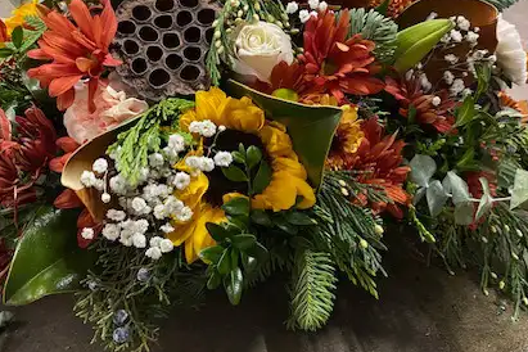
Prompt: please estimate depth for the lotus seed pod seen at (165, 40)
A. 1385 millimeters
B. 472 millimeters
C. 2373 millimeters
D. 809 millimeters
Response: D.

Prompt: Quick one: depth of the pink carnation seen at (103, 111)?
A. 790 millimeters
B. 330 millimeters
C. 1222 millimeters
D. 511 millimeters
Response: A.

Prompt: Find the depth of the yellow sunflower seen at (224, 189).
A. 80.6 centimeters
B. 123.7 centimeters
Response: A.

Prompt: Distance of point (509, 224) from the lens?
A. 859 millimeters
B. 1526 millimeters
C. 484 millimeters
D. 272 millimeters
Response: A.

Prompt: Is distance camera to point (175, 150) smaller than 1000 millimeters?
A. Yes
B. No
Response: A.

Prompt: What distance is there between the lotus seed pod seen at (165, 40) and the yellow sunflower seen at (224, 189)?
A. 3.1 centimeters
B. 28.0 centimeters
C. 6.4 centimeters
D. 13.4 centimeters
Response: D.

